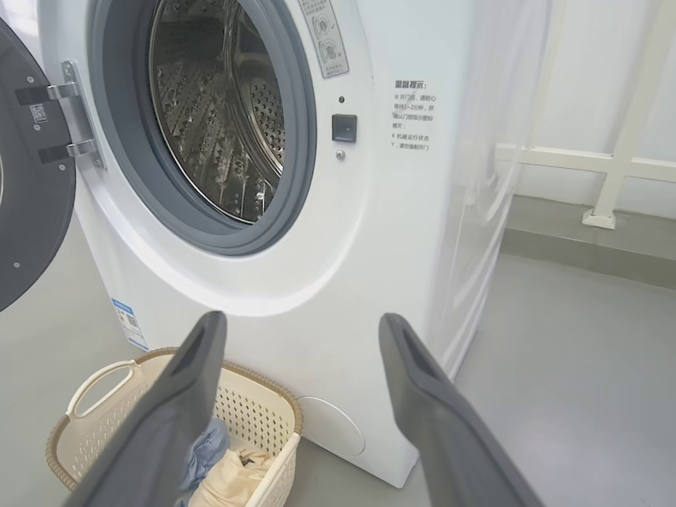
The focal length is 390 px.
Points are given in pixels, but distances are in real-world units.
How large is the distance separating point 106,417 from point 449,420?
1.897ft

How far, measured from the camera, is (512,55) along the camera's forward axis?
1.193 feet

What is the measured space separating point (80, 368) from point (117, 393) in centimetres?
28.2

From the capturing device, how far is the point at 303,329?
1.450 ft

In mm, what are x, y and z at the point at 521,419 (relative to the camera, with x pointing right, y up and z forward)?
(290, -264, 627)

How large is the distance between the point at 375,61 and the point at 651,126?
3.415 feet

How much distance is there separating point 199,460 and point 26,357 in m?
0.541

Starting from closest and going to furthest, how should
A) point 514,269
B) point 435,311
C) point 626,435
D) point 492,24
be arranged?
point 492,24
point 435,311
point 626,435
point 514,269

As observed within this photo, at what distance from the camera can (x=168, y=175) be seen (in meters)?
0.558

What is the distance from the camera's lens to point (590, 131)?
3.534 ft

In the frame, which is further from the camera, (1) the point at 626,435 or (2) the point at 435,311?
(1) the point at 626,435

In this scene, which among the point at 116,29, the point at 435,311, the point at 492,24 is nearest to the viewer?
the point at 492,24

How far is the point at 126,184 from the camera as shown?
1.740 feet

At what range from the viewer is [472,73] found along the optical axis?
0.273 meters

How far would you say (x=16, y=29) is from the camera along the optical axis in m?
0.467

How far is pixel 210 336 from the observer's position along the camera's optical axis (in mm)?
89

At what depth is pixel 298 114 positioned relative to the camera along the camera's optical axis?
1.150ft

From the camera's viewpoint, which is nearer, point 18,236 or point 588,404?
point 18,236

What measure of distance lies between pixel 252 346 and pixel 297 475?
20.2 centimetres

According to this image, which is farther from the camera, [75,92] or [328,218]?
[75,92]

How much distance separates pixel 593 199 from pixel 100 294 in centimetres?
133.5

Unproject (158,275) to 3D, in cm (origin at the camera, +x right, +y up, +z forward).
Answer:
(-27.0, -3.2, 55.3)

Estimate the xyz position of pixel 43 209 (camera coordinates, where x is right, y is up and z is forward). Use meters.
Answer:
(-0.400, 0.063, 0.486)
